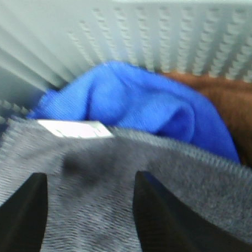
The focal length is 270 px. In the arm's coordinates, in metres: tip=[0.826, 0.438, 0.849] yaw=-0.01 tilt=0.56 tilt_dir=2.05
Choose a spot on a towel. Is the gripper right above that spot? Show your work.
Towel: at (96, 193)
Where the gripper would land: (103, 185)
Error right in the picture ≈ -0.004 m
Error up in the picture ≈ -0.005 m
Picture right, in the arm's axes = (cos(yaw), sin(yaw)) = (cos(-0.01), sin(-0.01)) = (1.000, -0.010)
Picture up, in the arm's axes = (-sin(yaw), cos(yaw)) = (0.010, 1.000)
Move = error right * picture right + error up * picture up = -0.004 * (1.000, -0.010) + (-0.005) * (0.010, 1.000) = (-0.004, -0.005) m
Goal = tip + move = (0.826, 0.438) + (-0.004, -0.005) = (0.822, 0.433) m
Length of the move = sqrt((-0.004)^2 + (-0.005)^2) = 0.006 m
Lined up (within 0.02 m)? 0.006 < 0.02, so yes
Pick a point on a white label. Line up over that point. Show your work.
White label: at (74, 129)
Where the gripper would land: (103, 185)
Error right in the picture ≈ -0.015 m
Error up in the picture ≈ 0.030 m
Picture right, in the arm's axes = (cos(yaw), sin(yaw)) = (cos(-0.01), sin(-0.01)) = (1.000, -0.010)
Picture up, in the arm's axes = (-sin(yaw), cos(yaw)) = (0.010, 1.000)
Move = error right * picture right + error up * picture up = -0.015 * (1.000, -0.010) + 0.030 * (0.010, 1.000) = (-0.015, 0.030) m
Goal = tip + move = (0.826, 0.438) + (-0.015, 0.030) = (0.811, 0.468) m
Length of the move = sqrt((-0.015)^2 + 0.030^2) = 0.034 m
Lined up before the move (within 0.02 m)? 0.034 >= 0.02, so no
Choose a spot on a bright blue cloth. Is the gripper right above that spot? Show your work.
Bright blue cloth: at (145, 105)
Where the gripper would land: (103, 185)
Error right in the picture ≈ 0.022 m
Error up in the picture ≈ 0.045 m
Picture right, in the arm's axes = (cos(yaw), sin(yaw)) = (cos(-0.01), sin(-0.01)) = (1.000, -0.010)
Picture up, in the arm's axes = (-sin(yaw), cos(yaw)) = (0.010, 1.000)
Move = error right * picture right + error up * picture up = 0.022 * (1.000, -0.010) + 0.045 * (0.010, 1.000) = (0.022, 0.045) m
Goal = tip + move = (0.826, 0.438) + (0.022, 0.045) = (0.848, 0.483) m
Length of the move = sqrt(0.022^2 + 0.045^2) = 0.050 m
Lined up (within 0.02 m)? 0.050 >= 0.02, so no
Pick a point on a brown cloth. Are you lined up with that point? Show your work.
Brown cloth: at (233, 105)
Where the gripper would land: (103, 185)
Error right in the picture ≈ 0.074 m
Error up in the picture ≈ 0.048 m
Picture right, in the arm's axes = (cos(yaw), sin(yaw)) = (cos(-0.01), sin(-0.01)) = (1.000, -0.010)
Picture up, in the arm's axes = (-sin(yaw), cos(yaw)) = (0.010, 1.000)
Move = error right * picture right + error up * picture up = 0.074 * (1.000, -0.010) + 0.048 * (0.010, 1.000) = (0.074, 0.047) m
Goal = tip + move = (0.826, 0.438) + (0.074, 0.047) = (0.900, 0.485) m
Length of the move = sqrt(0.074^2 + 0.047^2) = 0.088 m
Lined up (within 0.02 m)? 0.088 >= 0.02, so no
